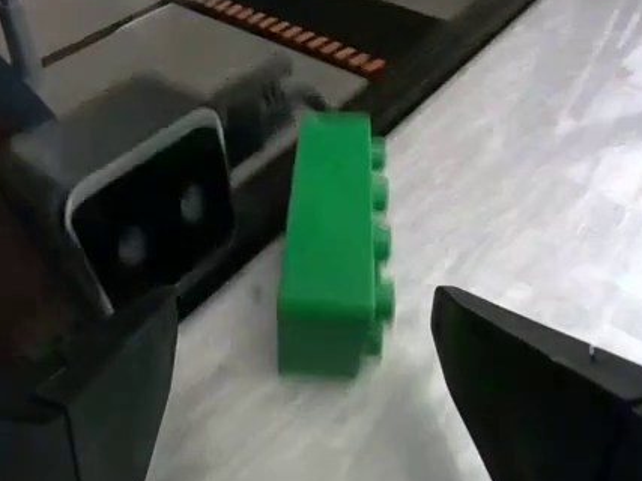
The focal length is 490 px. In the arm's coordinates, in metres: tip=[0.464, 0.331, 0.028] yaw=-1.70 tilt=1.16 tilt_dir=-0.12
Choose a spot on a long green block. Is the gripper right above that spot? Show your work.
Long green block: at (328, 245)
Where the gripper would land: (300, 315)
Offset right in the picture ≈ 0.007 m
Offset up in the picture ≈ 0.012 m
Picture right, in the arm's axes = (cos(yaw), sin(yaw)) = (cos(-1.70), sin(-1.70)) = (-0.129, -0.992)
Picture up, in the arm's axes = (-sin(yaw), cos(yaw)) = (0.992, -0.129)
Move = offset right × picture right + offset up × picture up = 0.007 × (-0.129, -0.992) + 0.012 × (0.992, -0.129) = (0.011, -0.008) m
Target = tip + move = (0.464, 0.331) + (0.011, -0.008) = (0.475, 0.323) m
Length of the move = √(0.011² + (-0.008)²) = 0.014 m
Lined up (within 0.02 m)? 0.014 < 0.02, so yes
